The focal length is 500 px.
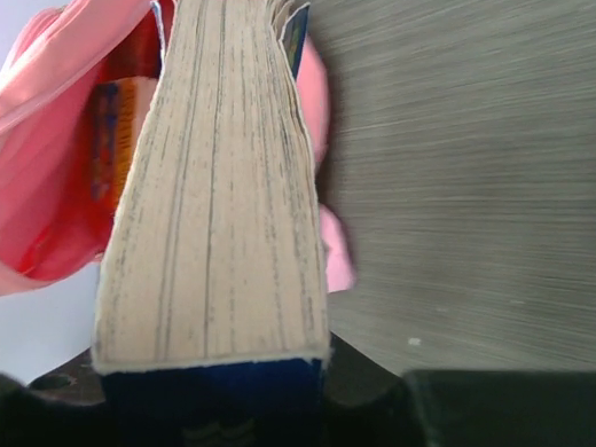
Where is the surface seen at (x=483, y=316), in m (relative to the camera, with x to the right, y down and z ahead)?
(0.103, 0.053, 0.292)

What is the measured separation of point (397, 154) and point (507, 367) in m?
0.147

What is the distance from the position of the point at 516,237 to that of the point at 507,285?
0.027 metres

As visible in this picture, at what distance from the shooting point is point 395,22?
353 mm

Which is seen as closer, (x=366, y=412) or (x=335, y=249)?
(x=366, y=412)

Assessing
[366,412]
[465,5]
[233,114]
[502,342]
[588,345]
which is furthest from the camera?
[465,5]

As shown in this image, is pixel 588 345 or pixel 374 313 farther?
pixel 374 313

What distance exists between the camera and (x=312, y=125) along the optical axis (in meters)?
0.359

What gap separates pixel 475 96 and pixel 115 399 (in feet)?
0.963

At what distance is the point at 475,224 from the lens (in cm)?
30.0

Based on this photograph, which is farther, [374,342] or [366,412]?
[374,342]

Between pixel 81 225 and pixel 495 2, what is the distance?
0.378 metres

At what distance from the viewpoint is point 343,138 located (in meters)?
0.381

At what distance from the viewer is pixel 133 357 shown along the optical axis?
0.189ft

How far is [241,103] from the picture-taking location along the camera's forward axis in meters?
0.096

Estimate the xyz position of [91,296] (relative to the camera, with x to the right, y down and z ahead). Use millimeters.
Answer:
(-361, 127, 824)

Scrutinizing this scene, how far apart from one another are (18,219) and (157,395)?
1.321 feet

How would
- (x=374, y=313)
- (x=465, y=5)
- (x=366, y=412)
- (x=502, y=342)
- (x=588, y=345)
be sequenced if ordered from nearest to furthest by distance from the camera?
(x=366, y=412) → (x=588, y=345) → (x=502, y=342) → (x=465, y=5) → (x=374, y=313)

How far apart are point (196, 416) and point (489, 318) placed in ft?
0.850

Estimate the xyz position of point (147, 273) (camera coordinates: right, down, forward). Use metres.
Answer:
(-0.021, 0.007, 0.066)

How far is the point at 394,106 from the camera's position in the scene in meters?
0.348

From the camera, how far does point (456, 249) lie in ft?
1.007

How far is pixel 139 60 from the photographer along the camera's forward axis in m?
0.438
